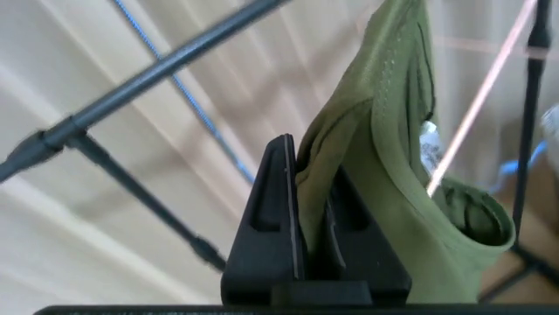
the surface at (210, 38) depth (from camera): 314 mm
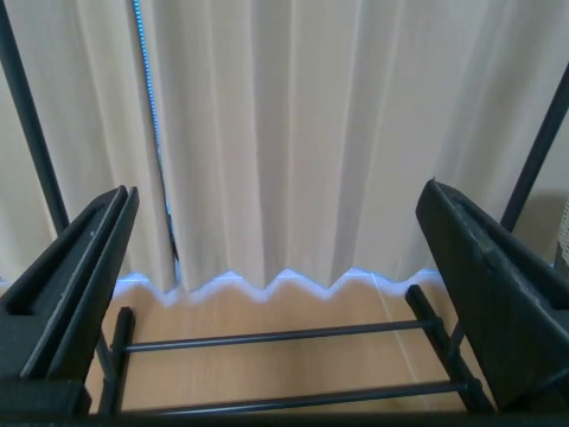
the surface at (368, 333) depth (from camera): 947 mm
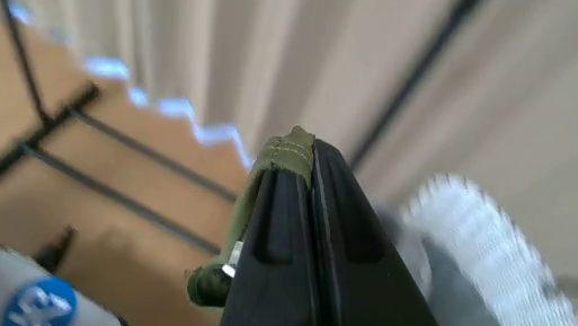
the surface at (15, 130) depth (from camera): 903 mm
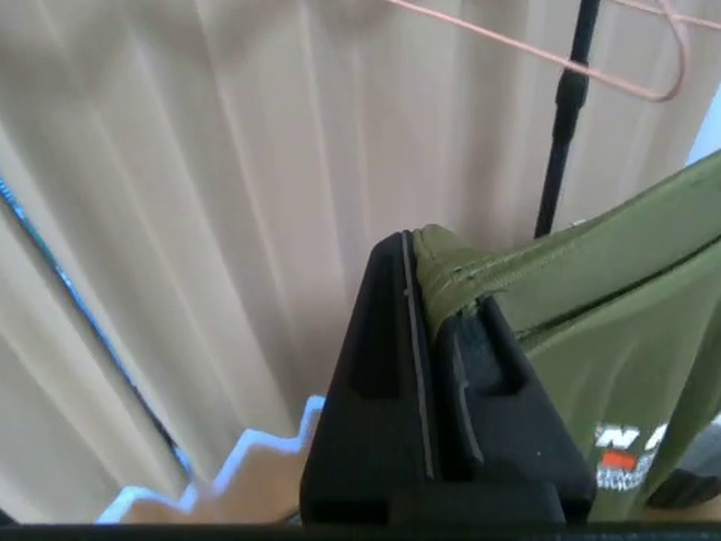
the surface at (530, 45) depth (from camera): 757 mm
